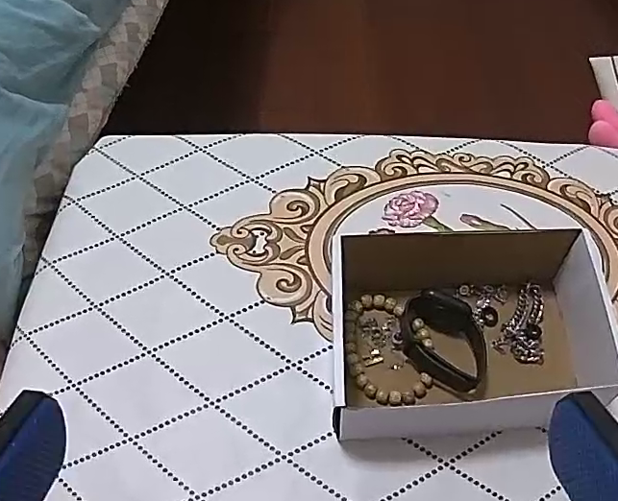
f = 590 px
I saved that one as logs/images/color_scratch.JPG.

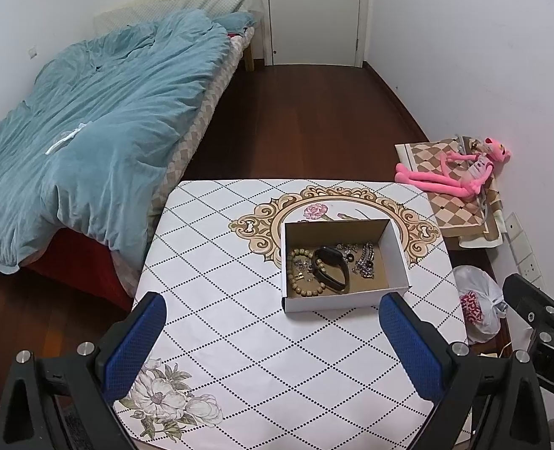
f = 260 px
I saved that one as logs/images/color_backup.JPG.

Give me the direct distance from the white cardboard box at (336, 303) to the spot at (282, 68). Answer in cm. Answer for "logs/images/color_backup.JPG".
I'd say 231.7 cm.
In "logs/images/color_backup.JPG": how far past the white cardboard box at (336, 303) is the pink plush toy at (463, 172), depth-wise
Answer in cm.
Close to 48.2 cm.
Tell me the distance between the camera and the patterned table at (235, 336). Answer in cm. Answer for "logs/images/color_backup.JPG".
Depth: 35.6 cm.
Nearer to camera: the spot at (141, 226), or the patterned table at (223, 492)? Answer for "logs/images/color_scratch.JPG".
It's the patterned table at (223, 492).
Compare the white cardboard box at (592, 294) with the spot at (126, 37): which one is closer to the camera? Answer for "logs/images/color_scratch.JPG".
The white cardboard box at (592, 294) sits closer.
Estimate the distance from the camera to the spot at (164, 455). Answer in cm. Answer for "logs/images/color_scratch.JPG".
Estimated at 37.2 cm.
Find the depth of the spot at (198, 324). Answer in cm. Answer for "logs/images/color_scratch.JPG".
Somewhere near 42.9 cm.
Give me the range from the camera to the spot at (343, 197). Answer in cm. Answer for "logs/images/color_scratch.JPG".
49.4 cm or so.
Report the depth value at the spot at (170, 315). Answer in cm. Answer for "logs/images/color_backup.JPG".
It's roughly 37.3 cm from the lens.
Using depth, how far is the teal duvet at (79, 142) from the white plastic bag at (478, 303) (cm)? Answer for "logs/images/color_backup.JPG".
I'd say 111.3 cm.
